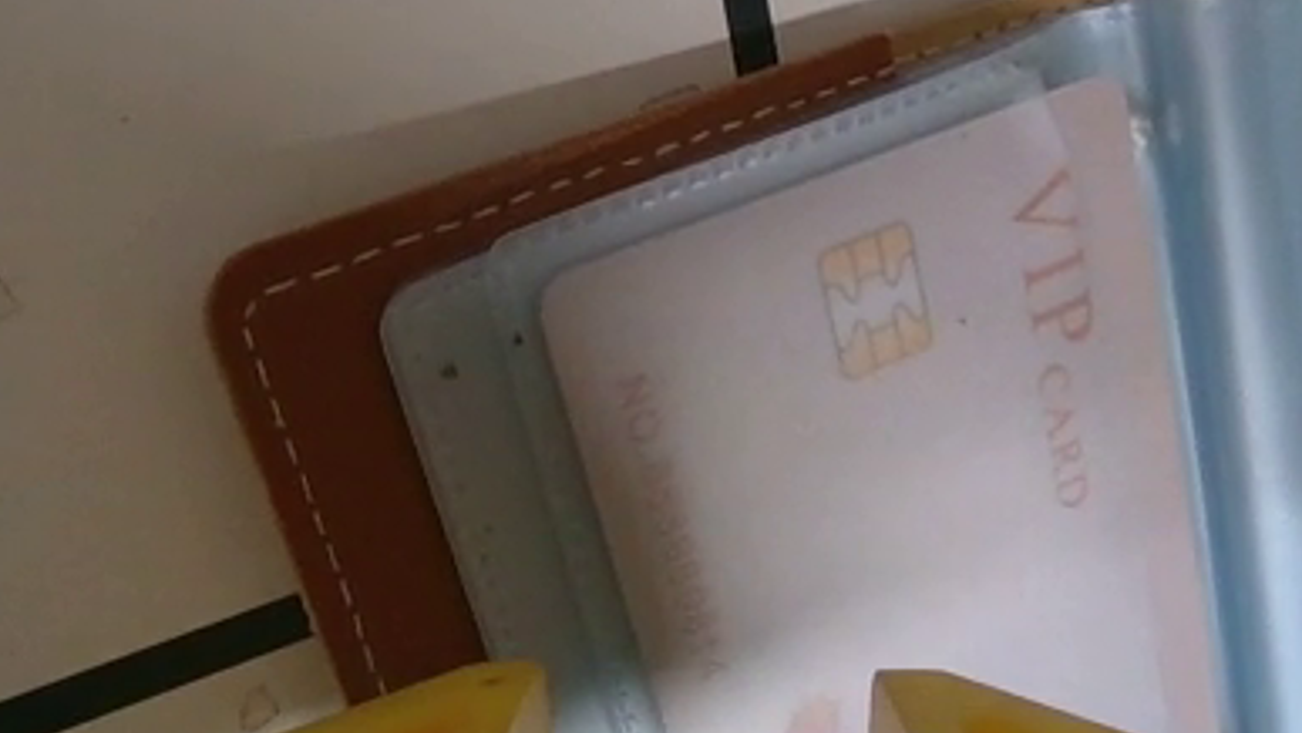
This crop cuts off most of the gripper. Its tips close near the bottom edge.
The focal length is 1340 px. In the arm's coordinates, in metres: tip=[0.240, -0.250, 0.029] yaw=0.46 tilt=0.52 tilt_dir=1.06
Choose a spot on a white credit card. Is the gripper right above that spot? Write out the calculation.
White credit card: at (873, 398)
Going straight down, the gripper lands at: (643, 657)
Gap right in the picture ≈ 0.020 m
Gap up in the picture ≈ 0.019 m
Picture right, in the arm's axes = (cos(yaw), sin(yaw)) = (cos(0.46), sin(0.46)) = (0.896, 0.444)
Picture up, in the arm's axes = (-sin(yaw), cos(yaw)) = (-0.444, 0.896)
Move = gap right × picture right + gap up × picture up = 0.020 × (0.896, 0.444) + 0.019 × (-0.444, 0.896) = (0.009, 0.026) m
Goal = tip + move = (0.240, -0.250) + (0.009, 0.026) = (0.249, -0.224) m
Length of the move = √(0.009² + 0.026²) = 0.028 m
Lined up (within 0.02 m)? 0.028 ≥ 0.02, so no
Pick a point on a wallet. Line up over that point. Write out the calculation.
Wallet: at (1253, 280)
Going straight down, the gripper lands at: (643, 657)
Gap right in the picture ≈ 0.058 m
Gap up in the picture ≈ 0.026 m
Picture right, in the arm's axes = (cos(yaw), sin(yaw)) = (cos(0.46), sin(0.46)) = (0.896, 0.444)
Picture up, in the arm's axes = (-sin(yaw), cos(yaw)) = (-0.444, 0.896)
Move = gap right × picture right + gap up × picture up = 0.058 × (0.896, 0.444) + 0.026 × (-0.444, 0.896) = (0.040, 0.049) m
Goal = tip + move = (0.240, -0.250) + (0.040, 0.049) = (0.280, -0.201) m
Length of the move = √(0.040² + 0.049²) = 0.063 m
Already lined up (within 0.02 m)? 0.063 ≥ 0.02, so no
